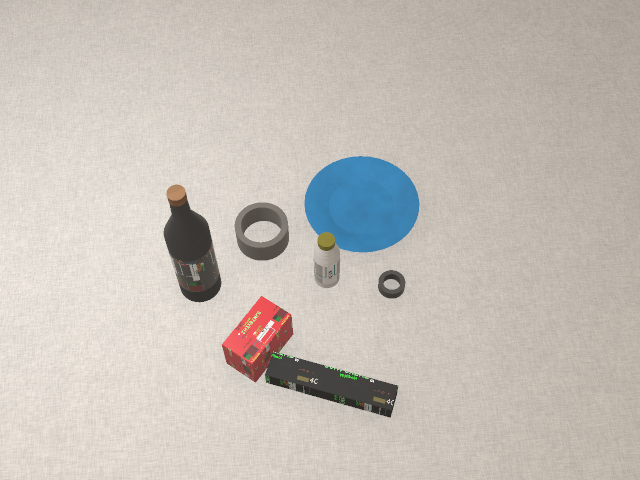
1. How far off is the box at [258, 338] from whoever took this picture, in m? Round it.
1.5
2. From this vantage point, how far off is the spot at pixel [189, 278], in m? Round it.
1.6
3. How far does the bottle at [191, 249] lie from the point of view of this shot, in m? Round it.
1.5
